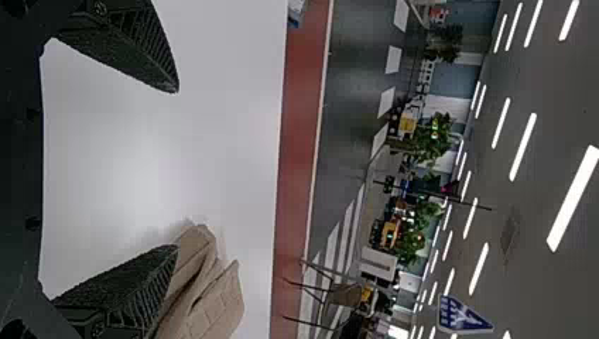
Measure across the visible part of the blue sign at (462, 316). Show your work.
Physical size: about 43.3 cm
Opposite edges: (438, 313), (484, 319)
Apparent size = sqrt((484 - 438)^2 + (319 - 313)^2) = 46 px
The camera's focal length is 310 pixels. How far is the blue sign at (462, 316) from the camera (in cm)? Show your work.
Depth = focal length * physical size / apparent size = 310 * 43.3 / 46 = 291.8 cm
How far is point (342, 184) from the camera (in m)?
4.992
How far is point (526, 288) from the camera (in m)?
4.183
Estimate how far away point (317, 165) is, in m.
3.569
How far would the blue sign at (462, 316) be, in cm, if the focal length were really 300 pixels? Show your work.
Depth = focal length * physical size / apparent size = 300 * 43.3 / 46 = 282.4 cm
